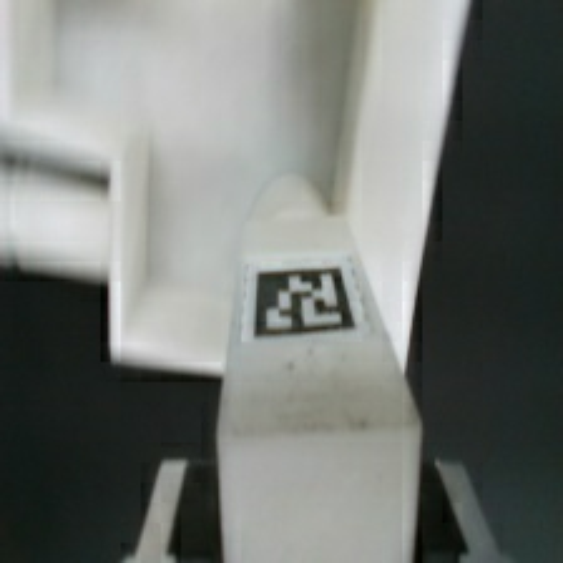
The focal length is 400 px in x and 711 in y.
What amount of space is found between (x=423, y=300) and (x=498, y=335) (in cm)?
3.2

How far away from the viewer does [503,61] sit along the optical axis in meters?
0.14

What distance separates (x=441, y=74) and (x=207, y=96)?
7.4 cm

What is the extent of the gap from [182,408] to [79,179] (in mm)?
60

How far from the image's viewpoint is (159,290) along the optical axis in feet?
0.47

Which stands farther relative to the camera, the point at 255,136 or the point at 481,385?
the point at 481,385

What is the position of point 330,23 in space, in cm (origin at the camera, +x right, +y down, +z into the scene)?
(1.5, -4.7, 13.1)

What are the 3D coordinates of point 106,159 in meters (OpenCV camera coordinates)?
(-0.050, -0.018, 0.112)

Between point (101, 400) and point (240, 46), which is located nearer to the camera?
point (240, 46)

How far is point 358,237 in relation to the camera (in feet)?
0.38

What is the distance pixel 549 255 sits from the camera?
0.15m

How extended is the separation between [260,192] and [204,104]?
0.99 inches

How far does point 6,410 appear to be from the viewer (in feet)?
0.51

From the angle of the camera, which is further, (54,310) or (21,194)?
(54,310)

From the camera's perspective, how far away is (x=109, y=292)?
147mm

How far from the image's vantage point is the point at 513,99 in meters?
0.14

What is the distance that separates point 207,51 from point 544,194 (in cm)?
12.4

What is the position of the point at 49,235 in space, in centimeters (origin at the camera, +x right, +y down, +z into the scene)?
(-7.3, -0.7, 12.4)

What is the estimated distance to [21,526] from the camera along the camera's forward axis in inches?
6.47

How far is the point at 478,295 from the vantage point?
0.501 ft

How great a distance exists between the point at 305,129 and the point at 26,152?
0.301ft
